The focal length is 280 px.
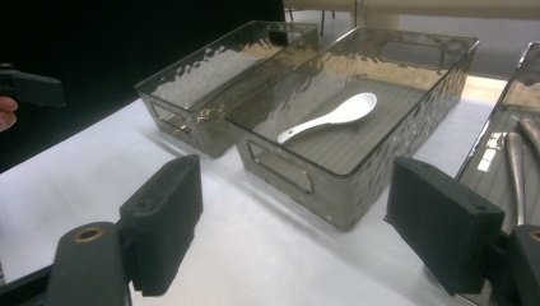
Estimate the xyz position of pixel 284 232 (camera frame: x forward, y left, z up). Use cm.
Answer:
(26.2, -1.4, -7.5)

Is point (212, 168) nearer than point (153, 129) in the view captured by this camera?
Yes

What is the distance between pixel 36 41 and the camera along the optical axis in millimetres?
528

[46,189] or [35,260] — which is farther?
[46,189]

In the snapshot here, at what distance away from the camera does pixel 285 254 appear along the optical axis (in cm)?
24.6

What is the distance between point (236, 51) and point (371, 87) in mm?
251

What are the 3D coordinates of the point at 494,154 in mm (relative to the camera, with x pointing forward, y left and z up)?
(280, -230, -2)

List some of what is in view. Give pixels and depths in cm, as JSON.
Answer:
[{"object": "spoon", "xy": [327, 117], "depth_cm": 35.3}]

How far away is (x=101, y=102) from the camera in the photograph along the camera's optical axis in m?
0.66

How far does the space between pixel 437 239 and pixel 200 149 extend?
0.33m

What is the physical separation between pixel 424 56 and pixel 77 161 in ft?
1.70

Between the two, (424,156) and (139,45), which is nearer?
(424,156)

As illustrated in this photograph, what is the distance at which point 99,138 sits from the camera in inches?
17.85

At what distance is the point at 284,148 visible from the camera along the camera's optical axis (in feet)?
0.77

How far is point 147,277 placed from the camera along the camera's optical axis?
0.213 feet

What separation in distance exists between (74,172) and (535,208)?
20.91 inches

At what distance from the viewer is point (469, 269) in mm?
67

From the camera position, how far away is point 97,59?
2.015ft
